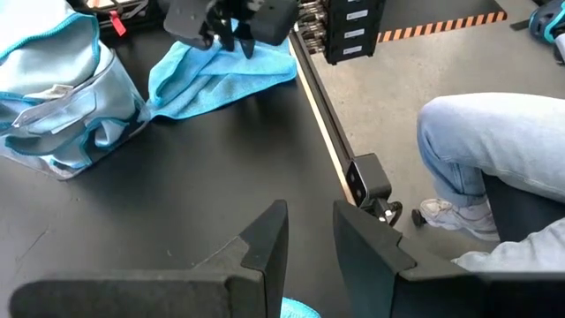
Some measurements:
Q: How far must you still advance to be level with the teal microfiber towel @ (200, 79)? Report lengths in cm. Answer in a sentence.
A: In the pointing direction, the distance still to close between the jaws and the teal microfiber towel @ (200, 79) is 33.8 centimetres.
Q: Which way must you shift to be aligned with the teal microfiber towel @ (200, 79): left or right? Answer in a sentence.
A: Relative to the gripper, the teal microfiber towel @ (200, 79) is on the left.
